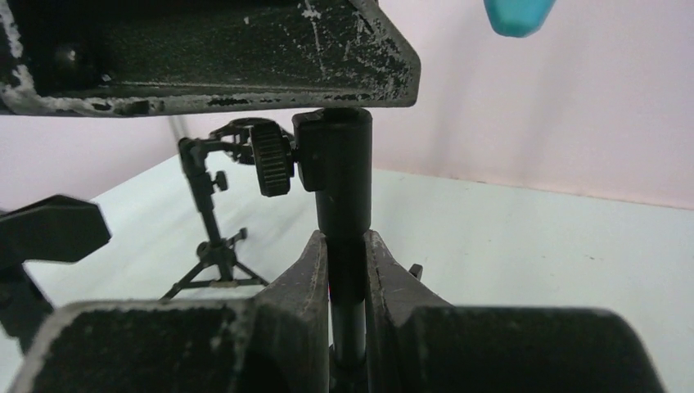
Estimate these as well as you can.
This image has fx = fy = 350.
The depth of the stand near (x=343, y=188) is 10.5cm.
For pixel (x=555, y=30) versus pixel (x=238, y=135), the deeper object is pixel (x=555, y=30).
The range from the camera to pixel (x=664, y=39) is 46.9cm.
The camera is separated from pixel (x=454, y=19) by 54.8cm.
